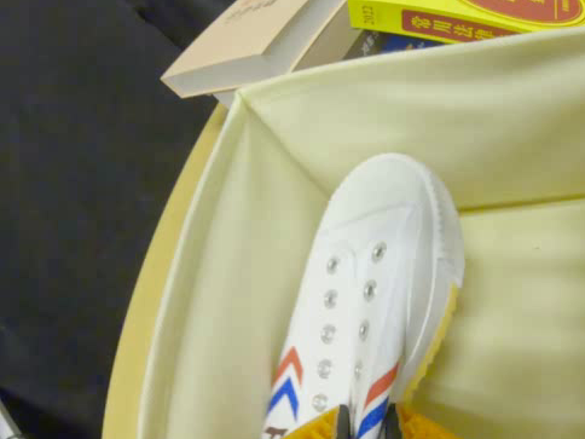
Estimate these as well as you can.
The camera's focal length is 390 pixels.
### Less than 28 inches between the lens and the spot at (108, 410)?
yes

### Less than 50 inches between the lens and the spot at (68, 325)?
yes

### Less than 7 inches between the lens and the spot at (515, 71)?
yes

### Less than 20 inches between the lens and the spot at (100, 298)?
no

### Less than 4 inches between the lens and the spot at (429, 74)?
no

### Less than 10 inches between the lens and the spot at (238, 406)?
yes

